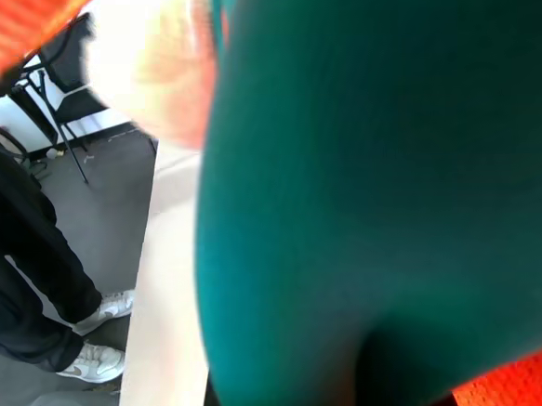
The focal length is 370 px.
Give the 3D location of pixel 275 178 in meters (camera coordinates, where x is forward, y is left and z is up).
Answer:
(0.053, -0.001, 0.004)

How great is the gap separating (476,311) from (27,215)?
1.050m

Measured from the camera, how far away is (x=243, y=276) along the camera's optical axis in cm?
5.8

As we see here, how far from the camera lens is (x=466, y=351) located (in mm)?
62

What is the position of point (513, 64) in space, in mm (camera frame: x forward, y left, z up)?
(46, -31, 18)

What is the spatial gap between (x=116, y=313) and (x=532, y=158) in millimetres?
1236

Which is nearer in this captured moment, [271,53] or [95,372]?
[271,53]

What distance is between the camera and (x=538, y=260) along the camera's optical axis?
0.172ft

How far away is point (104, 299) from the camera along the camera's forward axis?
112.8 centimetres

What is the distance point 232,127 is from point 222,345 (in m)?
0.036

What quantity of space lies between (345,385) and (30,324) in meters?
1.080

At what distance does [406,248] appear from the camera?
5.3cm

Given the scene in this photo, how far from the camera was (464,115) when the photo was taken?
48 mm

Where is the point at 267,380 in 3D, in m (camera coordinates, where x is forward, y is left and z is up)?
(0.062, 0.001, -0.030)

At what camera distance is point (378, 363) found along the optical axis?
2.52 inches

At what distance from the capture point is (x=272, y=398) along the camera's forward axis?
62mm

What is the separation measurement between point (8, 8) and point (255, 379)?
0.101 metres

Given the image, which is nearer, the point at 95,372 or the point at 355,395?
the point at 355,395

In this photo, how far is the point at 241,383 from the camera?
0.063m
